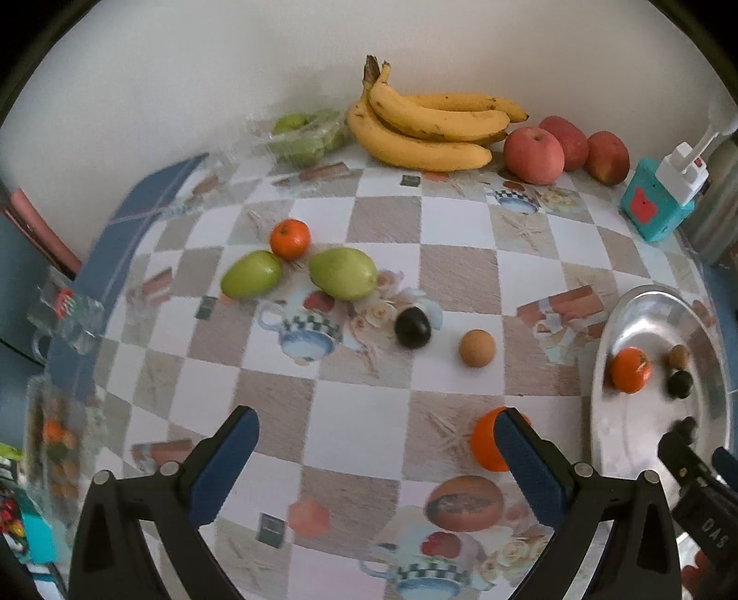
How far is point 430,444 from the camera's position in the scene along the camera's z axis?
0.566 ft

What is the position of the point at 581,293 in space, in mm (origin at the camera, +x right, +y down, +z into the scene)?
(185, -28, 202)

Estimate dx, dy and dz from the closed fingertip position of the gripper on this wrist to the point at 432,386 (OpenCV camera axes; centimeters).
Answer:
(4.1, 0.7, 5.9)

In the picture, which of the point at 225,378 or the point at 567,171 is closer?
the point at 225,378

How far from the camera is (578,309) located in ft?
0.646

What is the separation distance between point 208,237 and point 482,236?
293 mm

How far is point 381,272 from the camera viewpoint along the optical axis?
0.761 ft

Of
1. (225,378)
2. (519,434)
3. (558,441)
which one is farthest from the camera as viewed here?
(225,378)

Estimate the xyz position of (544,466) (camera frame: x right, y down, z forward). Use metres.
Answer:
(0.052, 0.043, 0.068)

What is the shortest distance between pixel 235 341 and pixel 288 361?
5.5cm

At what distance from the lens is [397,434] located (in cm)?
17.8

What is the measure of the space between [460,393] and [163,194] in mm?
550

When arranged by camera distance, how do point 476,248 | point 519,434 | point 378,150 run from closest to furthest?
point 519,434
point 476,248
point 378,150

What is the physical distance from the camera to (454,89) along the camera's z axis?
284 mm

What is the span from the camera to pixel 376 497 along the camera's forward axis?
0.161 m

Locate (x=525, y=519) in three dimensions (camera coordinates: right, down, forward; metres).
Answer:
(0.103, 0.132, 0.140)

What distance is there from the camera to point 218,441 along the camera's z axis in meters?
0.078

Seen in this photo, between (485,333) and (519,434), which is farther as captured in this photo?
(485,333)

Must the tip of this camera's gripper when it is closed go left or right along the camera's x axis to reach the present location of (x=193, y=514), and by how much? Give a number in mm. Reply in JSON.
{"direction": "left", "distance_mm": 48}

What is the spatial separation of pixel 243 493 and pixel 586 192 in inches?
18.90

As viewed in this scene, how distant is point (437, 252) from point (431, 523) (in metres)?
0.209

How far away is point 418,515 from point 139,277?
40.5cm

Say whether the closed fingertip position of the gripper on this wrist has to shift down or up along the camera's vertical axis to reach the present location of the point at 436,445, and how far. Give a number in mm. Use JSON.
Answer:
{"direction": "down", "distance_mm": 44}

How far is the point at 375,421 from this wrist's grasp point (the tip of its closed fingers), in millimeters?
61

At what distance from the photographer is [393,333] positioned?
209 mm

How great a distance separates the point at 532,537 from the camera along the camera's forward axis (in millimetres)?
131

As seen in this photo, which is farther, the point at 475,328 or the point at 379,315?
the point at 379,315
